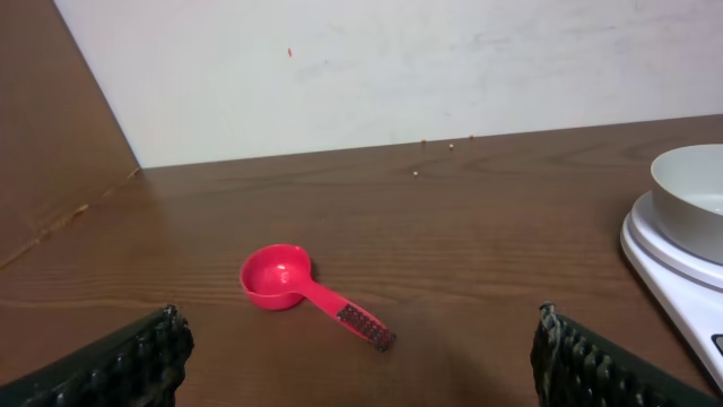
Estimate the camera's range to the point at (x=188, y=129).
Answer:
around 64.3 cm
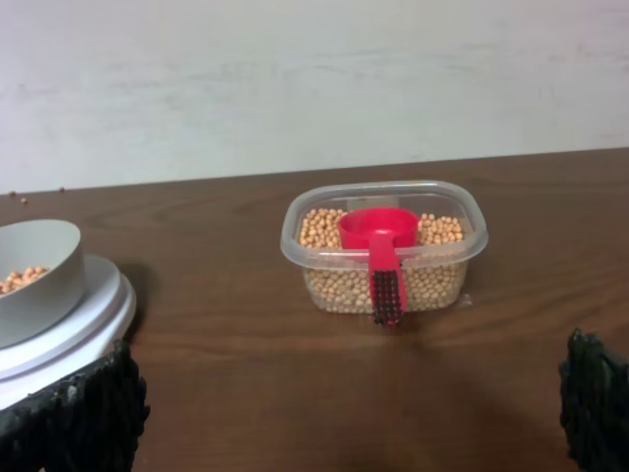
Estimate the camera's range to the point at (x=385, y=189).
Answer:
around 38.6 cm
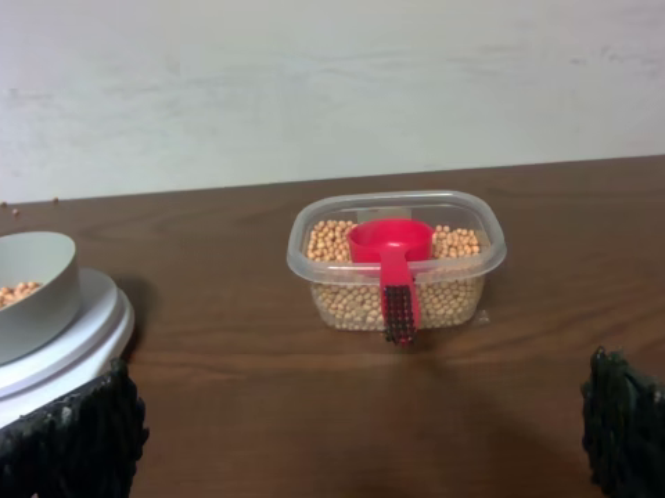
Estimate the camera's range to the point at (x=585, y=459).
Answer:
around 24.2 cm
